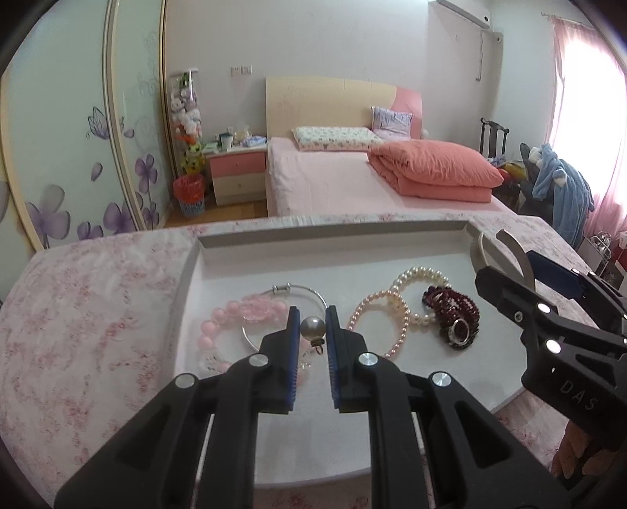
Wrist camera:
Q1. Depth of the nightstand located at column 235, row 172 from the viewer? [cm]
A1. 172.1

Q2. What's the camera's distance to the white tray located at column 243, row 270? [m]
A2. 0.226

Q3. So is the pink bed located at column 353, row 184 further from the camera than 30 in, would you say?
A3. yep

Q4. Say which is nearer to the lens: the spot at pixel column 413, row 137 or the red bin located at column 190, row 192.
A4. red bin located at column 190, row 192

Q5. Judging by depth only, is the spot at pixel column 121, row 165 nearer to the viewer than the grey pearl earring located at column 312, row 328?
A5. nope

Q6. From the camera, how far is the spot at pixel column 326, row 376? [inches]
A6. 6.0

